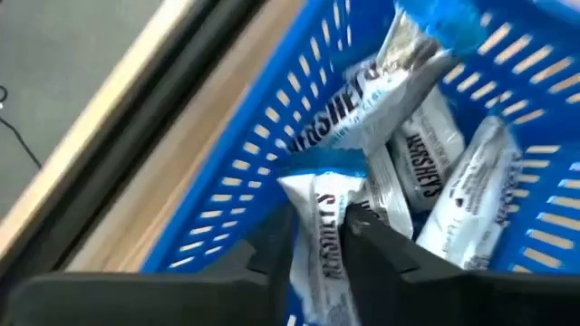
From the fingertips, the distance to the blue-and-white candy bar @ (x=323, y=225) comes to 0.014 m.
